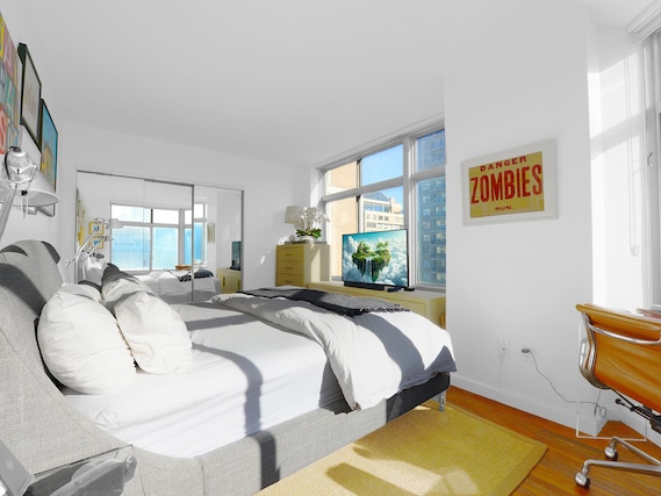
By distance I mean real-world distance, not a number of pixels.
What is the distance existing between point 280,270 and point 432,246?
7.97 feet

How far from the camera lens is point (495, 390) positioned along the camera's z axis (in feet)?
8.57

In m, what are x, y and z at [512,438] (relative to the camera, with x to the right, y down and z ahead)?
(1.09, 1.14, 2.04)

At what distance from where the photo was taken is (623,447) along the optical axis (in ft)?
6.43

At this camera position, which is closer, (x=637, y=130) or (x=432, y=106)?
(x=637, y=130)

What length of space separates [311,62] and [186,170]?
266 cm

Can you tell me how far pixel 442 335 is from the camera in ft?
7.26

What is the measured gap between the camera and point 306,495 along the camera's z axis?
1540 millimetres

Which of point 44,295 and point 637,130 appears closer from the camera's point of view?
point 44,295

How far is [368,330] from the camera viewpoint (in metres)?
1.89

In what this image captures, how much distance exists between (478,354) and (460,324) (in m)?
0.26

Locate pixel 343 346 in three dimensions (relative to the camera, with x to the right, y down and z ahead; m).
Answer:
(0.06, 0.49, 1.67)

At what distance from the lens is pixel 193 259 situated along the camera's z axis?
4.69 metres

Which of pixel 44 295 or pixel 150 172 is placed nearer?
pixel 44 295

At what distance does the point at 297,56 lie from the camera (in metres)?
2.62

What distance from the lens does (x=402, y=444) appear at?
1955 millimetres

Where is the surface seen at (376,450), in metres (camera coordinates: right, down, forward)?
(0.26, 1.13, 1.89)

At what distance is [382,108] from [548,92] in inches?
62.5

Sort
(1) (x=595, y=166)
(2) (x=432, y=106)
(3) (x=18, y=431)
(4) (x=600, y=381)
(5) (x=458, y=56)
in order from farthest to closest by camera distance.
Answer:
1. (2) (x=432, y=106)
2. (5) (x=458, y=56)
3. (1) (x=595, y=166)
4. (4) (x=600, y=381)
5. (3) (x=18, y=431)

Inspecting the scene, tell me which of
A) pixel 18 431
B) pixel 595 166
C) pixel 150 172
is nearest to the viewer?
pixel 18 431

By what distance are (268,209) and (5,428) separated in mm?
4647

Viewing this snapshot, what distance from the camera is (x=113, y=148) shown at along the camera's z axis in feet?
13.2

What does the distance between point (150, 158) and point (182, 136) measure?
52 centimetres
